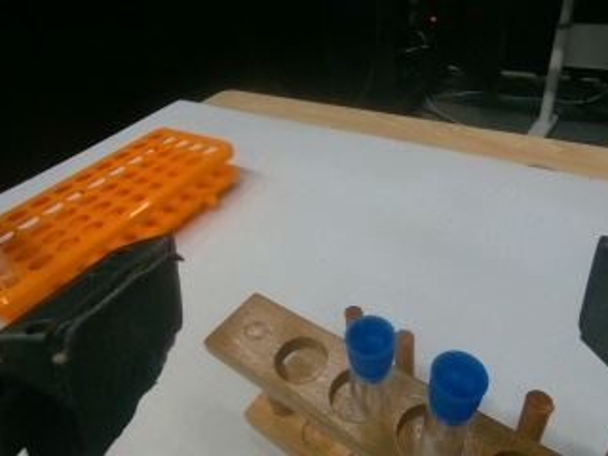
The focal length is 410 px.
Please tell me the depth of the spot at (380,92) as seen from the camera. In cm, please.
~168.1 centimeters
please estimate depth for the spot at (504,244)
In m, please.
~0.319 meters
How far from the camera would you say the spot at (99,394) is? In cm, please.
~6.5 centimeters
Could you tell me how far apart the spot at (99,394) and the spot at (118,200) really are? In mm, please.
~345 millimeters
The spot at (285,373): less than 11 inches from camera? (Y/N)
Y
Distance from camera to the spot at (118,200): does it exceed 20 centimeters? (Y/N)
Y
